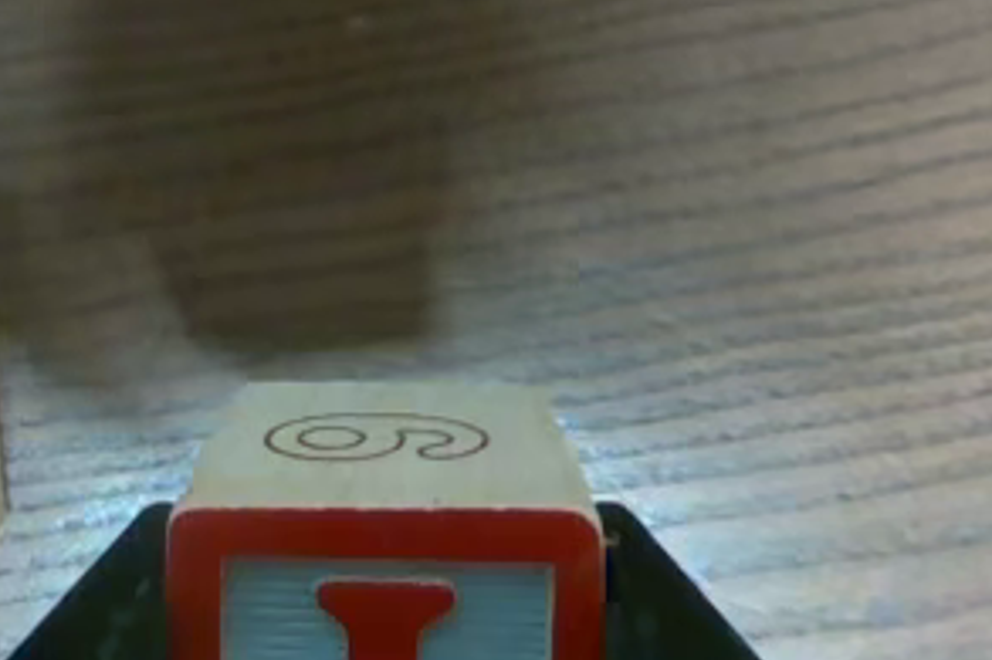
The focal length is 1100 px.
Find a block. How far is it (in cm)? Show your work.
Location: (380, 533)
Edge pixels: (167, 587), (600, 587)
Size in pixels = 600 - 167 = 433 px
Actual size ≈ 2.9 cm
Distance from the camera = focal length · actual size / size in pixels = 1100 · 2.9 / 433 = 7.4 cm
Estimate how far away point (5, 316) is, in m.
0.133
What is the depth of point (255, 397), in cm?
10.1
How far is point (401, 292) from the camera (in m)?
0.136
